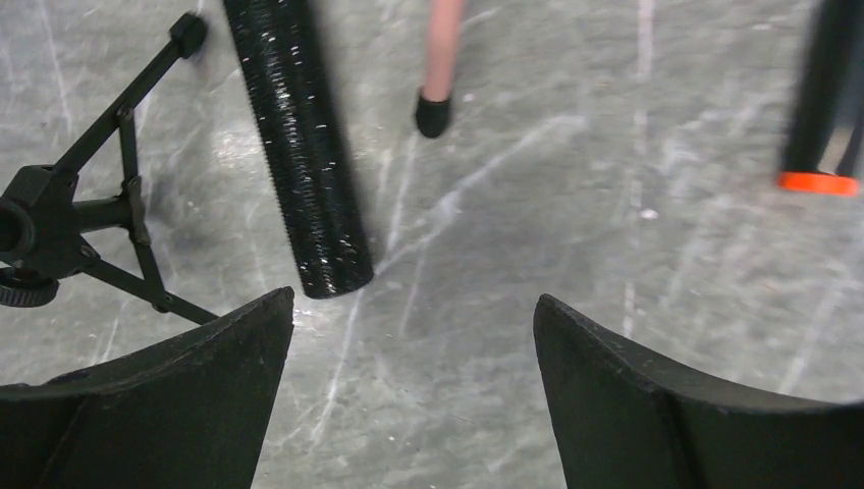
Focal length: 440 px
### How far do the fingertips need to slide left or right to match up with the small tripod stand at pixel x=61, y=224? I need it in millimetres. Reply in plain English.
The side offset from the fingertips to the small tripod stand at pixel x=61, y=224 works out to 135 mm left.

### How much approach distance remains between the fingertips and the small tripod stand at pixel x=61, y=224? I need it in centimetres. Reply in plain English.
The forward distance from the fingertips along the gripper's axis to the small tripod stand at pixel x=61, y=224 is 2.9 cm.

